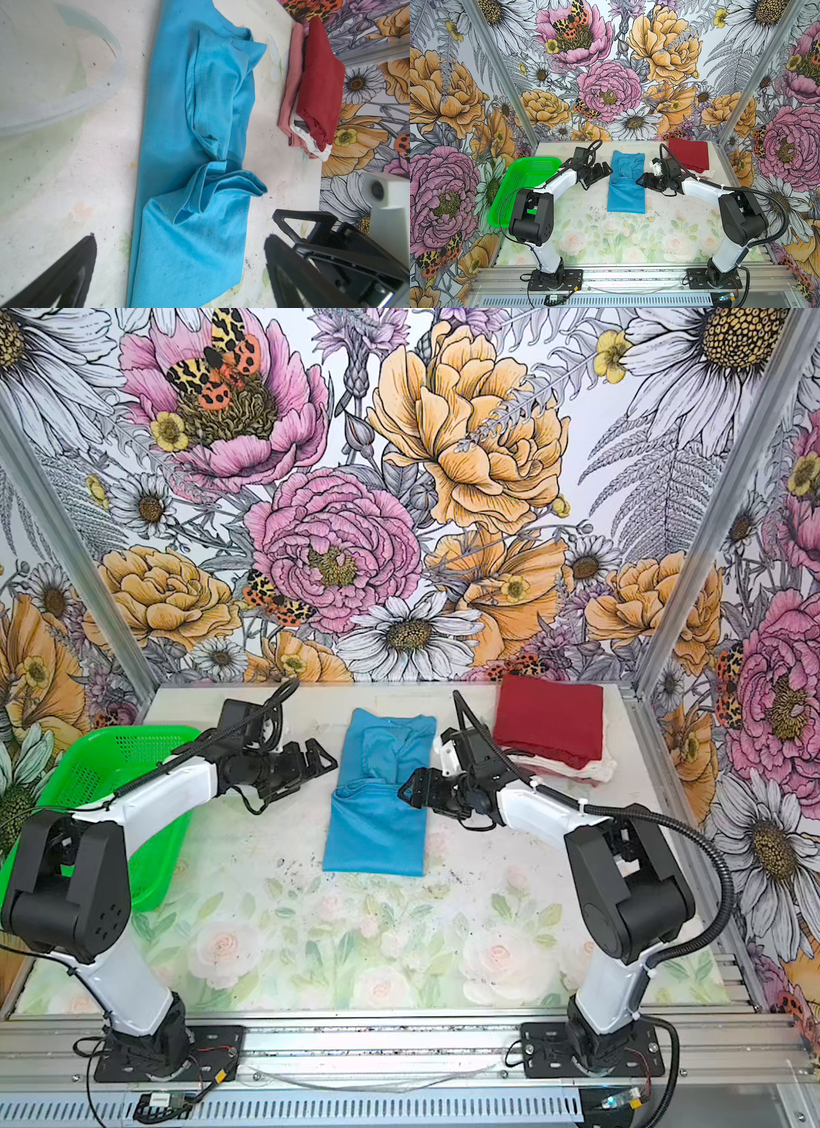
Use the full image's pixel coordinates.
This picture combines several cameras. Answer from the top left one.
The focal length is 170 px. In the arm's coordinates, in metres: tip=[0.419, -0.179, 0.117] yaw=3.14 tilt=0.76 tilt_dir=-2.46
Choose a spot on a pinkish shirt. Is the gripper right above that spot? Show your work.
Pinkish shirt: pixel (291, 87)
Going straight down, the gripper lands at: (118, 199)
Offset right in the picture ≈ 0.358 m
Offset up in the picture ≈ 0.166 m
Picture right, in the arm's axes = (cos(yaw), sin(yaw)) = (cos(3.14), sin(3.14)) = (-1.000, 0.002)
Picture up, in the arm's axes = (-sin(yaw), cos(yaw)) = (-0.002, -1.000)
Move = offset right × picture right + offset up × picture up = 0.358 × (-1.000, 0.002) + 0.166 × (-0.002, -1.000) = (-0.358, -0.165) m
Target = tip + move = (0.419, -0.179) + (-0.358, -0.165) = (0.061, -0.344) m
Distance to move = √((-0.358)² + (-0.165)²) = 0.394 m
Lined up (within 0.02 m)? 0.394 ≥ 0.02, so no
